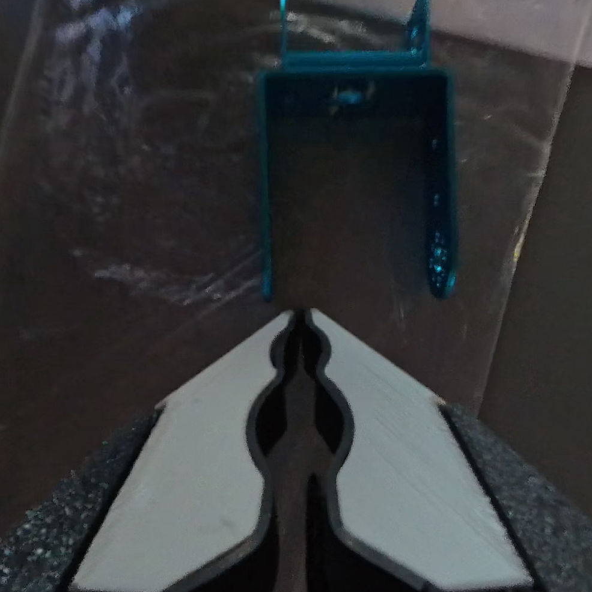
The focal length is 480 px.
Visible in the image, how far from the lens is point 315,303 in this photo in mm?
165

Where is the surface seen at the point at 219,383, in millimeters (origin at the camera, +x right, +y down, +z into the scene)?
(-16, 20, 100)

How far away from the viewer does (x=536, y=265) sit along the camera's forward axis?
16.7 centimetres

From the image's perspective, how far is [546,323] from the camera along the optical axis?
164mm

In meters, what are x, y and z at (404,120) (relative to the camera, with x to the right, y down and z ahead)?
(0.037, -0.056, 0.172)

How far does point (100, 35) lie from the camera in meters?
0.177

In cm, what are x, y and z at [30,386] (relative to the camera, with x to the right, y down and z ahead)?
(-8.8, 3.2, 16.1)

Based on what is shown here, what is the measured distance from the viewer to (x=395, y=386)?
98mm

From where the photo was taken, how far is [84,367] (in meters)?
0.162

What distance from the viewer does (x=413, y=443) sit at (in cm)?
8.3

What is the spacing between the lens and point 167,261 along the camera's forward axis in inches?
6.56

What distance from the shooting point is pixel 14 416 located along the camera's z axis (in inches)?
6.27
